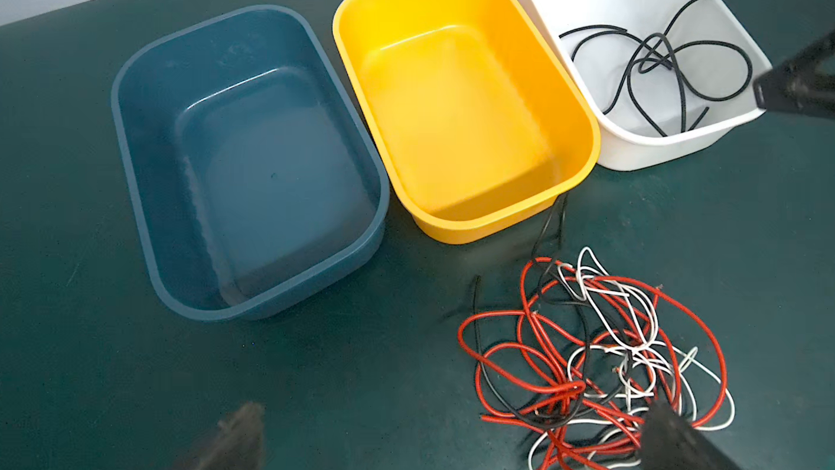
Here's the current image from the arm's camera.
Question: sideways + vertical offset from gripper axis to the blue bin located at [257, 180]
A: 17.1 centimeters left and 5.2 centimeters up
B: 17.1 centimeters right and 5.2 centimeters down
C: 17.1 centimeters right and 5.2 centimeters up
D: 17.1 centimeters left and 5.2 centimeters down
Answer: D

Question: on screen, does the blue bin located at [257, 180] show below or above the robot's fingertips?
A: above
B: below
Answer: A

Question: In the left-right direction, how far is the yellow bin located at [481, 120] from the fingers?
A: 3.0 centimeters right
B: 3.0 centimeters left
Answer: A

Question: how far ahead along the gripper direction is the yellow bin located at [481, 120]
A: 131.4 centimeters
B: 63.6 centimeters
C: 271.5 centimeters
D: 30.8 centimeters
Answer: D

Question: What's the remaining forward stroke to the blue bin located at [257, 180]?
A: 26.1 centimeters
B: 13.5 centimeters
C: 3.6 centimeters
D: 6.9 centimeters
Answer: A

